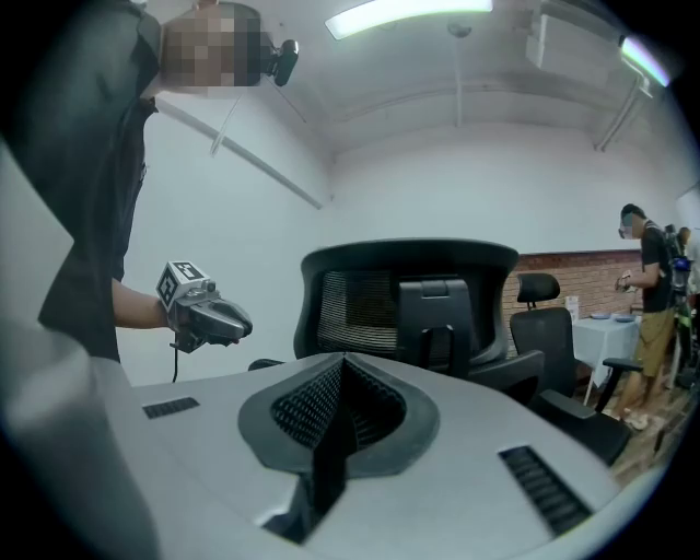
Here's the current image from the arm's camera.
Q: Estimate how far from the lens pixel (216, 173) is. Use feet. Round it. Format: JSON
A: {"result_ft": 3}
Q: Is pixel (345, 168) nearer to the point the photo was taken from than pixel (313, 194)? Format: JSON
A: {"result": false}
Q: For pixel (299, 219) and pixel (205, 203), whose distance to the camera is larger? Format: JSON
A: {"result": "pixel (299, 219)"}
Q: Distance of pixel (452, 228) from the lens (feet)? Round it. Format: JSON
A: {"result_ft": 5}
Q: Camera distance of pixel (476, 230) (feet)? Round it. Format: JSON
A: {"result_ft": 4}
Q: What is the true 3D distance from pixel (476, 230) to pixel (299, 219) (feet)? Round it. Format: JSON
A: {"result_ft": 6}
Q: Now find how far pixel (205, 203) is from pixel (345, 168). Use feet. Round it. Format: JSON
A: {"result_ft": 6}
